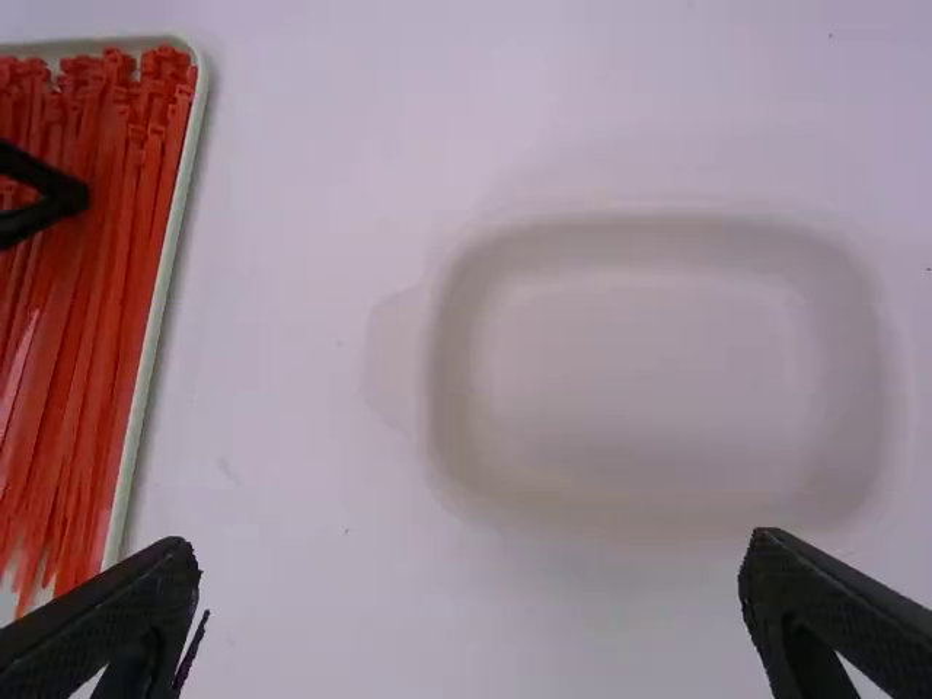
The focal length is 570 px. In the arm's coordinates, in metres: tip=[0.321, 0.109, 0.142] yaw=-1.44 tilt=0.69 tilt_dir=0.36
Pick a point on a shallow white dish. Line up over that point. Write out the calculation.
Shallow white dish: at (656, 379)
Where the gripper would land: (542, 511)
Offset right in the picture ≈ 0.054 m
Offset up in the picture ≈ 0.060 m
Picture right, in the arm's axes = (cos(yaw), sin(yaw)) = (cos(-1.44), sin(-1.44)) = (0.130, -0.991)
Picture up, in the arm's axes = (-sin(yaw), cos(yaw)) = (0.991, 0.130)
Move = offset right · picture right + offset up · picture up = 0.054 · (0.130, -0.991) + 0.060 · (0.991, 0.130) = (0.066, -0.046) m
Goal = tip + move = (0.321, 0.109) + (0.066, -0.046) = (0.387, 0.063) m
Length of the move = √(0.066² + (-0.046)²) = 0.080 m
Lined up before moving (within 0.02 m)? 0.080 ≥ 0.02, so no
